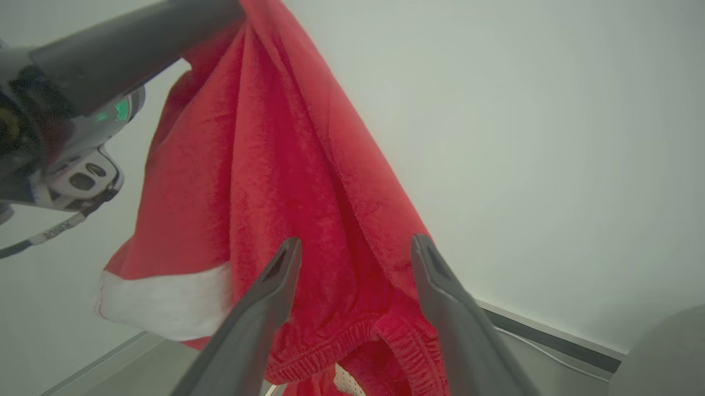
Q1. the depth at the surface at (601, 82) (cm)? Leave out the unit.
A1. 41.2

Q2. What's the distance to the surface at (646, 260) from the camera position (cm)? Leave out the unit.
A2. 46.7

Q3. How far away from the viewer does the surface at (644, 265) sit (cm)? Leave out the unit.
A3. 47.2

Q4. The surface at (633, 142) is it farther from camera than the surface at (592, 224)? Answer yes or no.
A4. No

